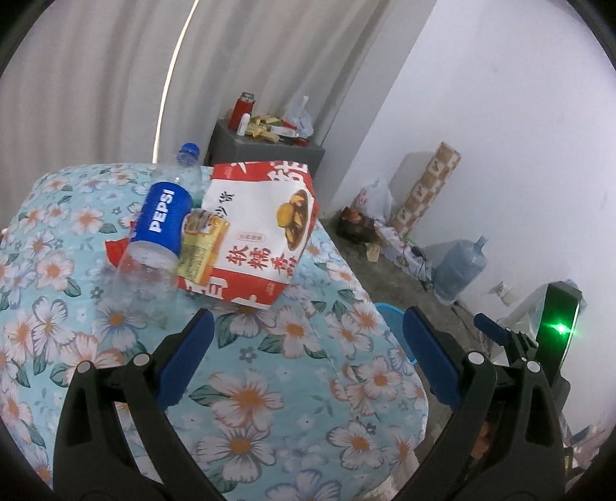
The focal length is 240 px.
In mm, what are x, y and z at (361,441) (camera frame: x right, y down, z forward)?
(55, 206, 183)

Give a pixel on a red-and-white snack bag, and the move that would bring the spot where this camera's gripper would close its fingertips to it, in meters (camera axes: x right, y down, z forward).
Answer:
[266, 231], offset (-0.046, -0.050, 0.119)

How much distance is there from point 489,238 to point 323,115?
1.364 m

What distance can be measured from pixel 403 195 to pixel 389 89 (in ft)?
2.740

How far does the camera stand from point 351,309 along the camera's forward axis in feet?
1.118

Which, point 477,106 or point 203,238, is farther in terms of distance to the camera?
point 477,106

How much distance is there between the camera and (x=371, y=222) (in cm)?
143.0

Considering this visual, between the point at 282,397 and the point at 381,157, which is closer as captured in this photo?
the point at 282,397

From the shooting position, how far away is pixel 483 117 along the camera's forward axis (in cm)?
108.1

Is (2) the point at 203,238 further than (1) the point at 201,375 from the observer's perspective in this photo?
Yes

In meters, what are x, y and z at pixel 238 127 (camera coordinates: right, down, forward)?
(-0.320, -0.539, 0.952)

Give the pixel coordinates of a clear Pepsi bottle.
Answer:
(162,227)

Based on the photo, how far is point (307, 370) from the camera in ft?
0.764

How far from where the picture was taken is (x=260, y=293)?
0.228 metres

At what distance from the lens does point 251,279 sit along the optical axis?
22.8 centimetres

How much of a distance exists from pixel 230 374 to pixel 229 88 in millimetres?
1210

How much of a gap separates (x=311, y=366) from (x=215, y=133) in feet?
3.661

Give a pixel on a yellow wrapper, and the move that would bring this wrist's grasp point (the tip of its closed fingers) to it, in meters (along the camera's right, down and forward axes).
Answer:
(202,247), offset (-0.113, -0.034, 0.105)

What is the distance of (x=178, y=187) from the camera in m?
0.228

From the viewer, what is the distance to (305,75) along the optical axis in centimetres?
112.4
